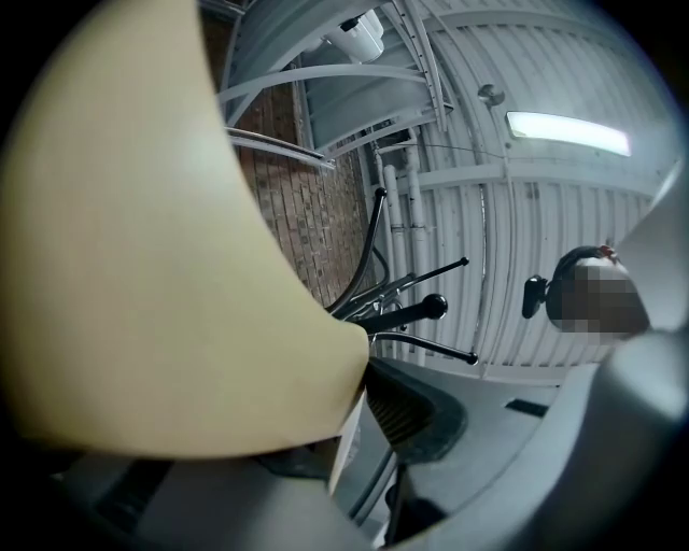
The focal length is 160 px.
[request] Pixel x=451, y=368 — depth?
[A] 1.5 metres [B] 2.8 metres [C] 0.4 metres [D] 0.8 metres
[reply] [A]
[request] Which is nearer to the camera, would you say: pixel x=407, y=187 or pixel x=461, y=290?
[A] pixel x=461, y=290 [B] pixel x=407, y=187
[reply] [B]
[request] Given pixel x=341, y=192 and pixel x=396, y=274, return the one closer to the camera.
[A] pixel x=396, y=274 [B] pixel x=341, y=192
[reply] [B]
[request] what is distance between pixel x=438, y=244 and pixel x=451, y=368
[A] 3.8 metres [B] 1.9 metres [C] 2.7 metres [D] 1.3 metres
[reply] [D]
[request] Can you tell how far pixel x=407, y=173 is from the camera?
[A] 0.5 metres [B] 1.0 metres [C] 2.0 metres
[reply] [B]
